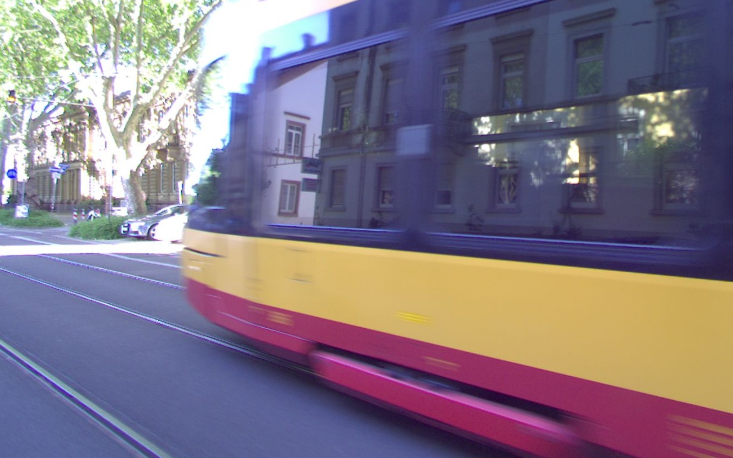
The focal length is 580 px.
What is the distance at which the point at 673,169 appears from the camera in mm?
2400

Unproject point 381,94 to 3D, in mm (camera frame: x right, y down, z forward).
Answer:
(121, -970, 4276)

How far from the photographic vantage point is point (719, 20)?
378 cm

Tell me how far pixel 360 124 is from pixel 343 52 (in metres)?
0.48

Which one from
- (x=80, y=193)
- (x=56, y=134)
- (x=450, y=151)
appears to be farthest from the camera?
(x=56, y=134)

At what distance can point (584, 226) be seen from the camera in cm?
260

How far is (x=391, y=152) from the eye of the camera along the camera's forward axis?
4.54 meters

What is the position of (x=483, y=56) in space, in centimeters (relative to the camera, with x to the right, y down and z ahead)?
(108, -154, 520)

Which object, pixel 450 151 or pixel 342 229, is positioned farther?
pixel 342 229

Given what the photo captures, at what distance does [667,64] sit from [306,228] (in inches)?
101

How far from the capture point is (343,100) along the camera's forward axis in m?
3.95

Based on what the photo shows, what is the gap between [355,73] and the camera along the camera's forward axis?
12.9 ft

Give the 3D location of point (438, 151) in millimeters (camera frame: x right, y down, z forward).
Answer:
(433, -454, 3436)

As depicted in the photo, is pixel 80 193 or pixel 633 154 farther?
pixel 80 193

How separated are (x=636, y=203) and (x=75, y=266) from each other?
14414 millimetres

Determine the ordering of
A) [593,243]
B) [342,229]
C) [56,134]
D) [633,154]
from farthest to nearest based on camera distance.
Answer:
[56,134], [342,229], [593,243], [633,154]

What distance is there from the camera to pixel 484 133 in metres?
5.25

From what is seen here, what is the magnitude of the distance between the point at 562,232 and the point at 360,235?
4.67ft

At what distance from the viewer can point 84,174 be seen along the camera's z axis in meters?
60.4

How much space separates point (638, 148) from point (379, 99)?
2230 mm

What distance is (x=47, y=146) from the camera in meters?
72.2

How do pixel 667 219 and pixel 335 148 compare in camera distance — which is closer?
pixel 667 219

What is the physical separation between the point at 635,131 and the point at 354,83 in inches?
78.8
